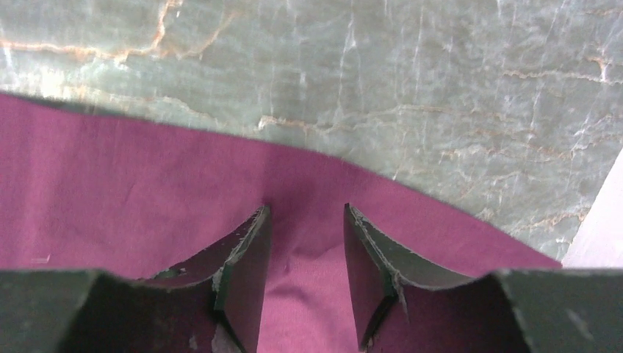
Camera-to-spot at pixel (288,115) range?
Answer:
0.14 metres
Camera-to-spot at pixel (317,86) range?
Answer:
0.14 metres
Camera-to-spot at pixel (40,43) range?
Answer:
0.11 metres
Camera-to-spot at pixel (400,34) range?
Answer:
0.14 metres
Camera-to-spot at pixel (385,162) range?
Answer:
0.16 metres
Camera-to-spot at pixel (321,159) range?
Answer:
0.15 metres
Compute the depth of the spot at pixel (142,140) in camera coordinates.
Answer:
0.13 metres
